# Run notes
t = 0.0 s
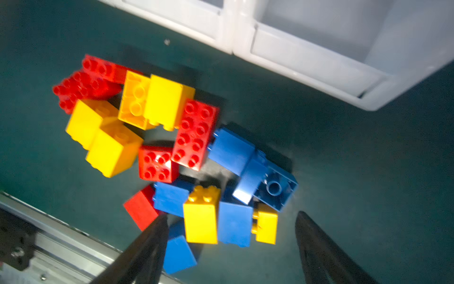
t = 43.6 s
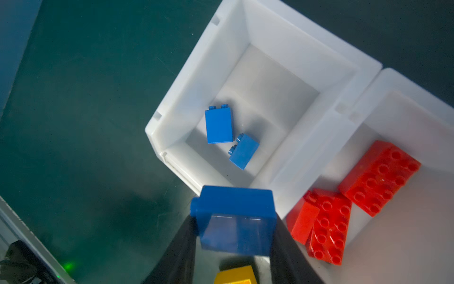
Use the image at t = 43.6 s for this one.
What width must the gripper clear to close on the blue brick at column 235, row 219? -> 40 millimetres.
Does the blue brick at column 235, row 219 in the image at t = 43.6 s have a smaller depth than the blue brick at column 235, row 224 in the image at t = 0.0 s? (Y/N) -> Y.
